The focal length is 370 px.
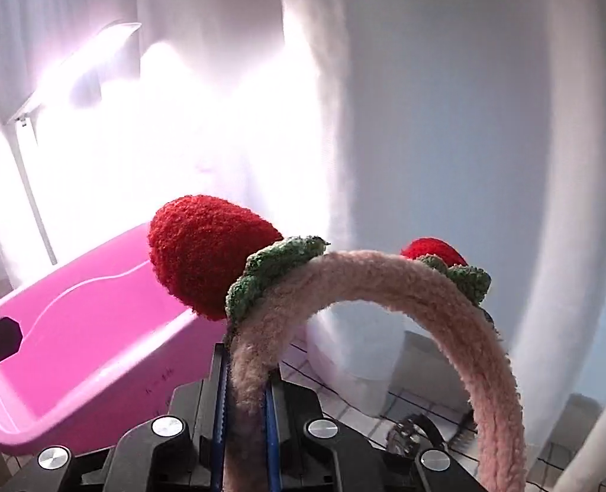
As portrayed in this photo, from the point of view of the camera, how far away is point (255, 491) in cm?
8.5

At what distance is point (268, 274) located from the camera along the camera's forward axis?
122 millimetres

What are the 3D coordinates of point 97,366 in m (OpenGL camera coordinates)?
(-0.298, -0.177, -0.453)

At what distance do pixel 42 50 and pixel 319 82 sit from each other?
47.2 centimetres

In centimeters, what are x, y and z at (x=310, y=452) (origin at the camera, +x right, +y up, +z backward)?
(0.3, -4.7, -7.5)

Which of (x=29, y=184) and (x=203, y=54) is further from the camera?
(x=29, y=184)

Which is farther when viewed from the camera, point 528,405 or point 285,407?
point 528,405

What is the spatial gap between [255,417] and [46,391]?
18.16 inches

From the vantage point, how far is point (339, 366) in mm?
395

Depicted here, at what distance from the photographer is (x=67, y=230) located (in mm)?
543

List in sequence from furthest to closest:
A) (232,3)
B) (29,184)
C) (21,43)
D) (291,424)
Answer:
(29,184) → (21,43) → (232,3) → (291,424)

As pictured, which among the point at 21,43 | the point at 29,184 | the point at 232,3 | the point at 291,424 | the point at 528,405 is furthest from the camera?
the point at 29,184

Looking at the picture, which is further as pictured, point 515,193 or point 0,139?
point 0,139

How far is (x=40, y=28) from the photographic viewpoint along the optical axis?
38.1 cm

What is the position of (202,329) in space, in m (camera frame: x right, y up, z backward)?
(-0.090, -0.076, -0.317)

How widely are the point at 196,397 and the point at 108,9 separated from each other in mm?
537

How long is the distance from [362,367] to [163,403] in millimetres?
205

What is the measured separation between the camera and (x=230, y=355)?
4.32 inches

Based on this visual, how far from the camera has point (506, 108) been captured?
0.248 meters

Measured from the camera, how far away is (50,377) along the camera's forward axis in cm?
38.4

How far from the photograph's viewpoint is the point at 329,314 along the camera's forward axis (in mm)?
367

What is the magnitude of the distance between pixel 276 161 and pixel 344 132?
18.2 cm

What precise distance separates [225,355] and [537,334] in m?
0.284
